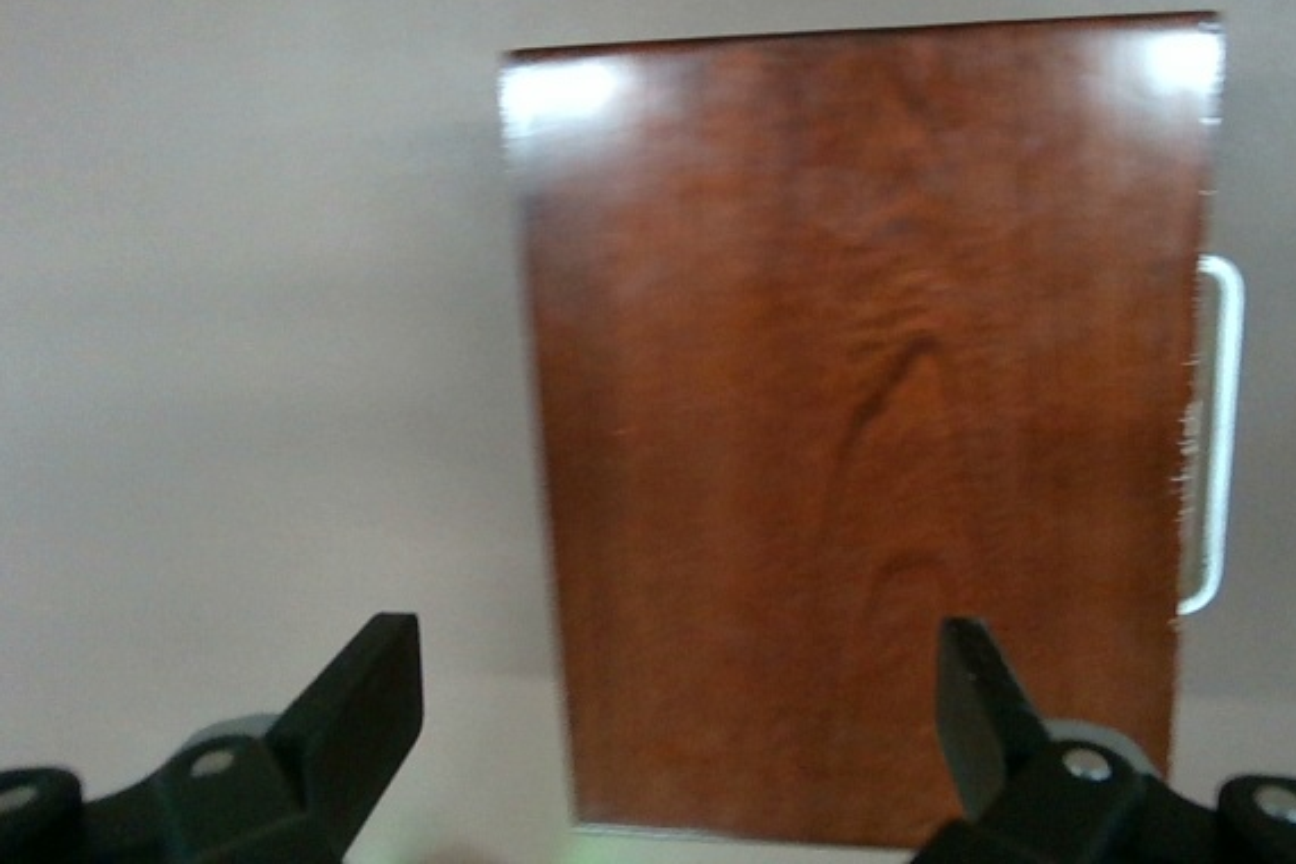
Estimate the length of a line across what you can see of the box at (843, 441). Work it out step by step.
Actual size ≈ 25.3 cm
Edges: (541, 462), (1191, 419)
Size in pixels = sqrt((1191 - 541)^2 + (462 - 419)^2) = 651 px
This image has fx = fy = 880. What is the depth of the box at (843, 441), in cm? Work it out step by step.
Depth = focal length * actual size / size in pixels = 880 * 25.3 / 651 = 34.2 cm
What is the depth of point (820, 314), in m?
0.334
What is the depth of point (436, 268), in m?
0.579
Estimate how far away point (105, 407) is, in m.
0.633
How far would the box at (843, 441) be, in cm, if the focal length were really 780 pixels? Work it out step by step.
Depth = focal length * actual size / size in pixels = 780 * 25.3 / 651 = 30.3 cm
